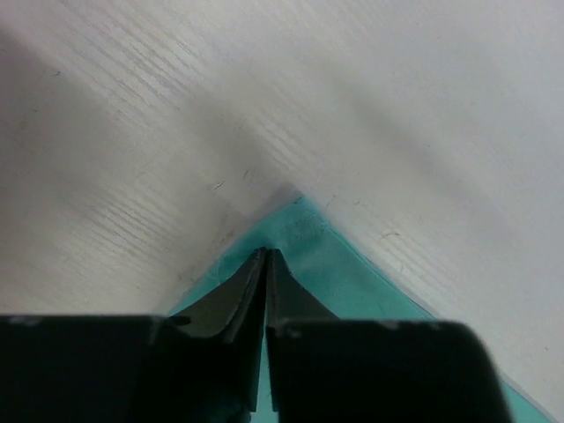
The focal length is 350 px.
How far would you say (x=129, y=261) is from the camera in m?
0.15

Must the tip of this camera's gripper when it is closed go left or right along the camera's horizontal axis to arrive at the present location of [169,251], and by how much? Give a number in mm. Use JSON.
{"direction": "left", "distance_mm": 42}

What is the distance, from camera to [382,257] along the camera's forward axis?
164mm

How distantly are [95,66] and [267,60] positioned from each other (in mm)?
63

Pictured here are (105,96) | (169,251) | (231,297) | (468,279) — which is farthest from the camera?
(468,279)

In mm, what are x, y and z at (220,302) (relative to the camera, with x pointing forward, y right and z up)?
(86, -15, -22)

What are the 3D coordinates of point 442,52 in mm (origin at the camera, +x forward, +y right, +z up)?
(141, 67, 67)

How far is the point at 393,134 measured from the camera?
0.15 metres

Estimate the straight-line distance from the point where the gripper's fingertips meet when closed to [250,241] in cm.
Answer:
1.0

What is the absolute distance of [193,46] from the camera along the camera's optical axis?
0.13m

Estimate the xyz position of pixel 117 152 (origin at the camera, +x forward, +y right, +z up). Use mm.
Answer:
(133, -63, 24)

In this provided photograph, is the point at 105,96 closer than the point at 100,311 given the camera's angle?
Yes

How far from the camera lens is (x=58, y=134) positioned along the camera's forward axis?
12.8cm

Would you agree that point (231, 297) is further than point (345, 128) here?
No

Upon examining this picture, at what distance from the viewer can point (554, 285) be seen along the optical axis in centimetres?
18.5

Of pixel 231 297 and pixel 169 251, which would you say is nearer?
pixel 231 297

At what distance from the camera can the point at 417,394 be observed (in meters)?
0.03

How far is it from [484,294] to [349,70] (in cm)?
13.4

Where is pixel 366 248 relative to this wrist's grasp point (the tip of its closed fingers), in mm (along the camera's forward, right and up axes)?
(12, 45, 2)

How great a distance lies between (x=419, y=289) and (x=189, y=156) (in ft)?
0.41

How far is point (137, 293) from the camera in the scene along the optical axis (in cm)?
15.0

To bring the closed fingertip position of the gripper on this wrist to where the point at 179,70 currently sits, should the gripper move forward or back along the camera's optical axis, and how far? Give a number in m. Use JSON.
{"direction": "back", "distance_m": 0.021}

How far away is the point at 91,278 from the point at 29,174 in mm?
47

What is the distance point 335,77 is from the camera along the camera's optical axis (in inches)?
5.41

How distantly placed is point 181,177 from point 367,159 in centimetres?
7.8

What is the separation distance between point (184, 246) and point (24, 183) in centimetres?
6.5

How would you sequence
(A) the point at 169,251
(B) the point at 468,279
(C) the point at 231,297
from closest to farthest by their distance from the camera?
(C) the point at 231,297 → (A) the point at 169,251 → (B) the point at 468,279
